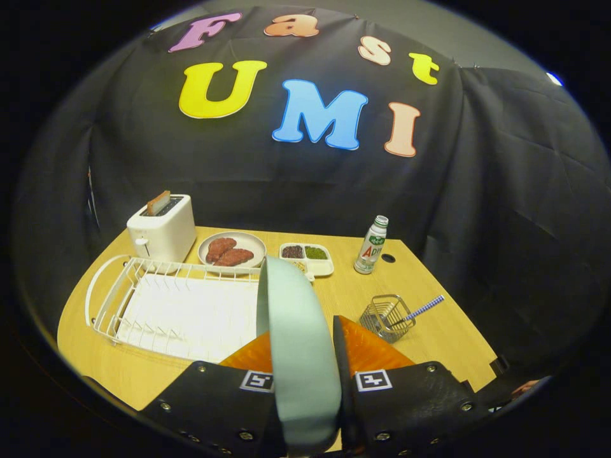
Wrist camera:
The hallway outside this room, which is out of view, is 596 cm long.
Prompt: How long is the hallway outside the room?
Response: The hallway is 596 cm long.

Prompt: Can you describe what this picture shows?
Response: A gripper holds a pale green dish above a wooden table set with kitchen items, in front of a black curtain decorated with colorful letters.

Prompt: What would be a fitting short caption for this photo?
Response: Robot gripper at a kitchen-style table

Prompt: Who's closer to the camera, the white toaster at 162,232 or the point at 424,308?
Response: point at 424,308

